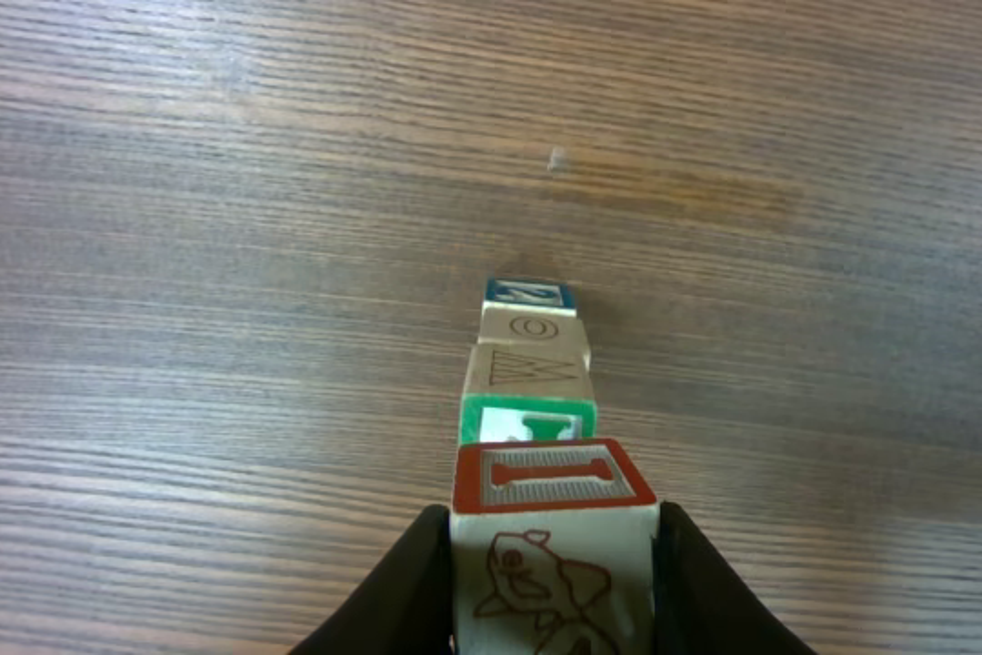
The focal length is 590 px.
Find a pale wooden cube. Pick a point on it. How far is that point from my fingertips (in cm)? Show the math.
Where the fingertips would meet: pixel (548, 538), depth: about 9.5 cm
Pale wooden cube: pixel (555, 503), depth: about 8.5 cm
Ahead = object depth - fingertip depth = 8.5 - 9.5 = -1.0 cm
Right of the fingertips: about 0.1 cm
Down from the fingertips: about -0.9 cm
Total distance = sqrt(ahead^2 + right^2 + down^2) = sqrt((-1.0)^2 + 0.1^2 + (-0.9)^2) = 1.3 cm
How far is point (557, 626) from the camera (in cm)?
8.4
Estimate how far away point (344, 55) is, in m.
0.184
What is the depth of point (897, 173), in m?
0.204
